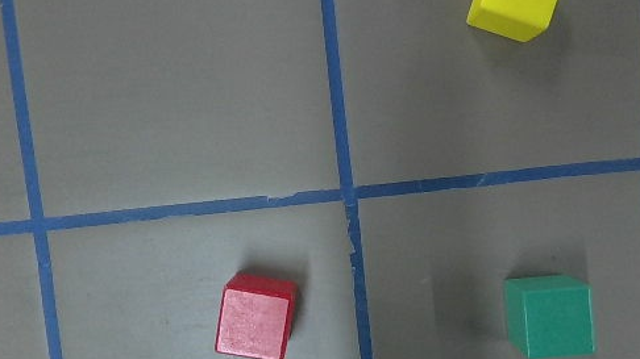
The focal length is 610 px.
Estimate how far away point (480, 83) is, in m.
0.467
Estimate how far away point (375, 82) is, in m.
0.465
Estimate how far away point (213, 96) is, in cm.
46.4
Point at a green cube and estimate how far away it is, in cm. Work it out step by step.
Location: (548, 307)
Opposite edges: (508, 320), (592, 313)
Apparent size = √((592 − 508)² + (320 − 313)²) = 84 px
True size ≈ 6.0 cm
Depth = focal length × true size ÷ apparent size = 610 × 6.0 ÷ 84 = 43.6 cm
